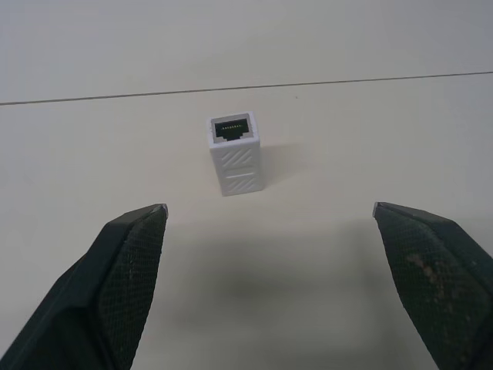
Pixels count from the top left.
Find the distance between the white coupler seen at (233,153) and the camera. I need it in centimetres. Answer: 12.4 cm
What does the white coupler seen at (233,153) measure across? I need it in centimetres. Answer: 2.0 cm
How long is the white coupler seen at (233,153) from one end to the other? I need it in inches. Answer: 1.5 in
